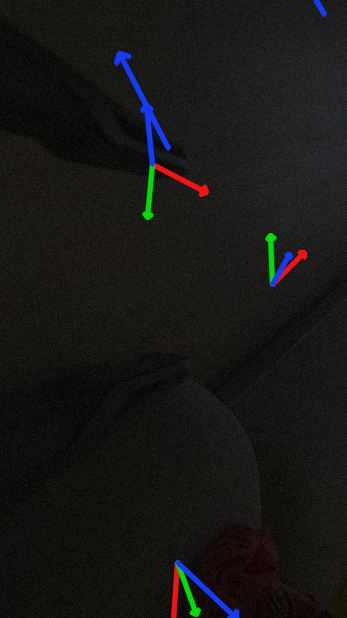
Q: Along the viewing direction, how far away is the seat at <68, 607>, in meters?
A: About 0.39 m
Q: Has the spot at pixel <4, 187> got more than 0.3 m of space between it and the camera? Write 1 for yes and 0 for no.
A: 1
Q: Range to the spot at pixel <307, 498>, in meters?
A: About 0.83 m
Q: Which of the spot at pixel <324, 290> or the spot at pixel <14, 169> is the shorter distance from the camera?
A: The spot at pixel <14, 169>
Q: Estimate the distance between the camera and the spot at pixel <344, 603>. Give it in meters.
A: About 1.20 m
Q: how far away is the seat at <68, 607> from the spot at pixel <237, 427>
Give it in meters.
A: About 0.29 m
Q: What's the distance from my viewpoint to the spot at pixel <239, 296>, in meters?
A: About 1.16 m
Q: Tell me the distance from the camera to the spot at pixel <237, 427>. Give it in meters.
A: About 0.60 m
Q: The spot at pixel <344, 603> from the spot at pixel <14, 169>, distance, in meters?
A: About 1.34 m
